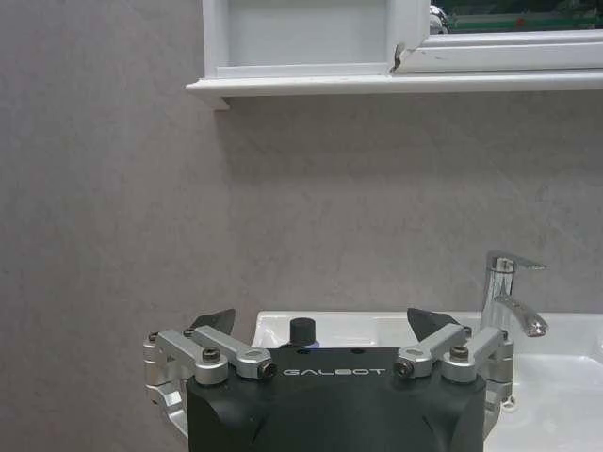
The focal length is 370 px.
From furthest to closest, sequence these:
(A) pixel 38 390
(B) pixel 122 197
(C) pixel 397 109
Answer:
(A) pixel 38 390
(B) pixel 122 197
(C) pixel 397 109

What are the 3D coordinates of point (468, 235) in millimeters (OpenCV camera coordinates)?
(293, 10, 654)

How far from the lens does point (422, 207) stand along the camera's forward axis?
652 mm

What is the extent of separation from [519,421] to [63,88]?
3.087 feet

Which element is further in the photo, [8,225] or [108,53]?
[8,225]

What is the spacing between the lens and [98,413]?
0.744 m

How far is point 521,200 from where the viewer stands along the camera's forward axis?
0.640 metres

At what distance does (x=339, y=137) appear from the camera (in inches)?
25.44

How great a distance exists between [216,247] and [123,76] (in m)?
0.347

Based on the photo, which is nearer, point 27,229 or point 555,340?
point 555,340

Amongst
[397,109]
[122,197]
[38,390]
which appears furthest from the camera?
[38,390]

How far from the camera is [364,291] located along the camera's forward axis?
0.678 metres

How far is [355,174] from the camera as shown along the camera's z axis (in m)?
0.652

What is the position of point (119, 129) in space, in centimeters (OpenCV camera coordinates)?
(-33.4, -18.4, 67.1)

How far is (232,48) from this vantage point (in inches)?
24.86

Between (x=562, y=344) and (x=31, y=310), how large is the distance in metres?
0.991

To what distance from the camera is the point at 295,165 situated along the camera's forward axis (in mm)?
657

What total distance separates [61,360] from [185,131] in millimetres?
518

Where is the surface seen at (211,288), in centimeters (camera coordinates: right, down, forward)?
(-17.1, 10.9, 69.5)

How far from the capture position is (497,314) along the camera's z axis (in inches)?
22.81

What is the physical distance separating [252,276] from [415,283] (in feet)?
0.983

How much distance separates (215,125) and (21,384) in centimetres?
65.5
